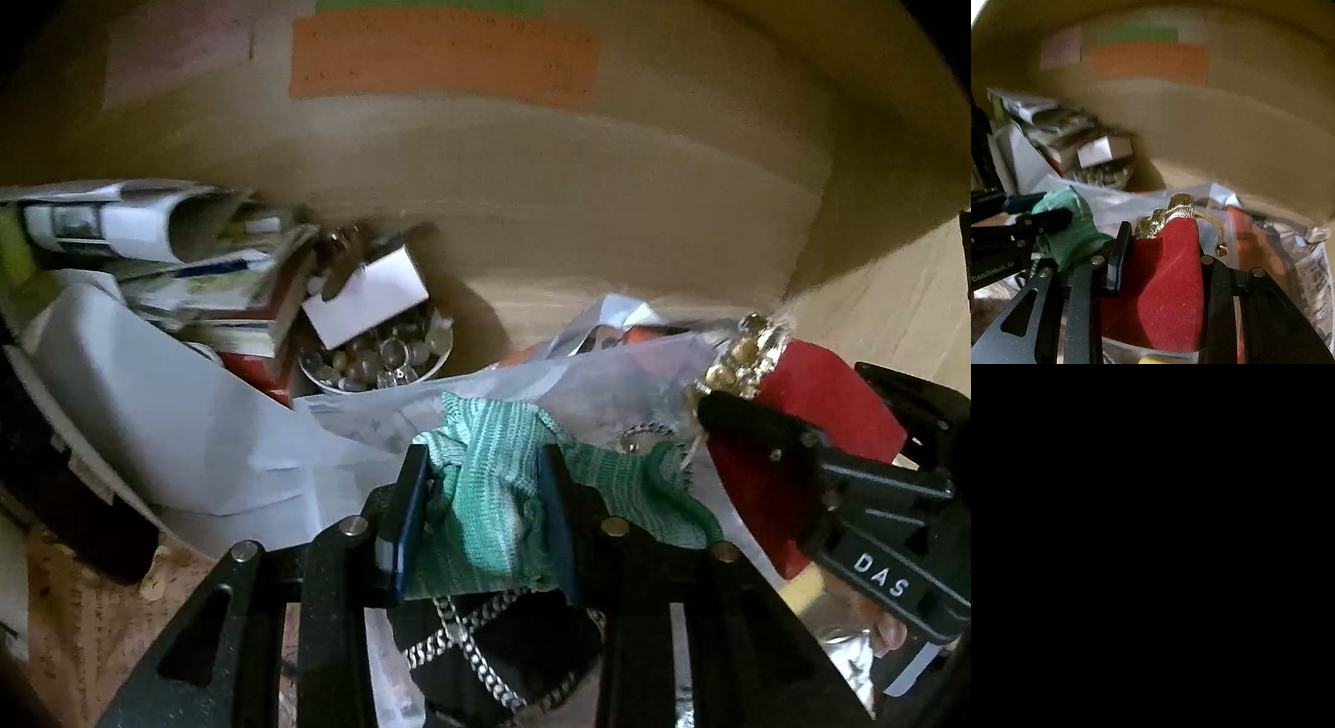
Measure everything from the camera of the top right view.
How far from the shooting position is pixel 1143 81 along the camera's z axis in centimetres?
24.3

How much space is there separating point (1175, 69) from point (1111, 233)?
26.0 centimetres

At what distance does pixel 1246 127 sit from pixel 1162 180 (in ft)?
0.602

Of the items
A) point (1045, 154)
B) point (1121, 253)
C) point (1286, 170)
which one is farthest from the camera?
point (1045, 154)

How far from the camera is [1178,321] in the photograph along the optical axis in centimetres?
5.4

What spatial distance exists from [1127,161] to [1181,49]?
0.213m

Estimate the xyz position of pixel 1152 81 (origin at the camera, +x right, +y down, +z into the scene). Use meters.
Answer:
(0.000, -0.157, 0.237)

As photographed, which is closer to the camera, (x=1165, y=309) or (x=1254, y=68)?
(x=1165, y=309)

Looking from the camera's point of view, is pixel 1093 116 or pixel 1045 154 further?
pixel 1093 116

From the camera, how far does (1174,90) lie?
234 millimetres

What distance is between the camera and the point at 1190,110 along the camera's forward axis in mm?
241

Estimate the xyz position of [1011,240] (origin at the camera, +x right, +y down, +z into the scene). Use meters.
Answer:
(-0.098, 0.040, 0.086)

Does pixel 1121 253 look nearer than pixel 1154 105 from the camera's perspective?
Yes

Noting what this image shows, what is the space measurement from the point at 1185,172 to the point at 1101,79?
231 millimetres

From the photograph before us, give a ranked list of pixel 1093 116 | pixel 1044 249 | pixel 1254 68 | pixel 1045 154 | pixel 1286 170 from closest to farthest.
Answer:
pixel 1044 249 < pixel 1254 68 < pixel 1286 170 < pixel 1045 154 < pixel 1093 116

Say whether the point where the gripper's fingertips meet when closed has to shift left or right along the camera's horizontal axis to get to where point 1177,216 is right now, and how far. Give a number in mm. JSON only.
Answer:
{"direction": "right", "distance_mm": 18}

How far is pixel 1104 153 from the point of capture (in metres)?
0.262

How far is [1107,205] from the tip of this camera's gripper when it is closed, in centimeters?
15.7

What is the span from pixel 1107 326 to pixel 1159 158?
0.919 ft

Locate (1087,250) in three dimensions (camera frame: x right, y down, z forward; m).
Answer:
(-0.052, 0.054, 0.123)

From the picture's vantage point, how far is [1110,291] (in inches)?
2.57

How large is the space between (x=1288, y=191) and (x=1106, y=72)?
37.9 cm

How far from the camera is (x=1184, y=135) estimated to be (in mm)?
270

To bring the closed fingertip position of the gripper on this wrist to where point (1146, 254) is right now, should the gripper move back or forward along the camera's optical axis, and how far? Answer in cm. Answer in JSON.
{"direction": "back", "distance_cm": 3.3}

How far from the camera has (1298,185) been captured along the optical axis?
217 millimetres

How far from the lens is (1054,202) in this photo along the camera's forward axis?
0.480ft

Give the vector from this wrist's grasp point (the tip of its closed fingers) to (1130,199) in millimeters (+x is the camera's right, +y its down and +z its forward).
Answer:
(-26, -19, 79)
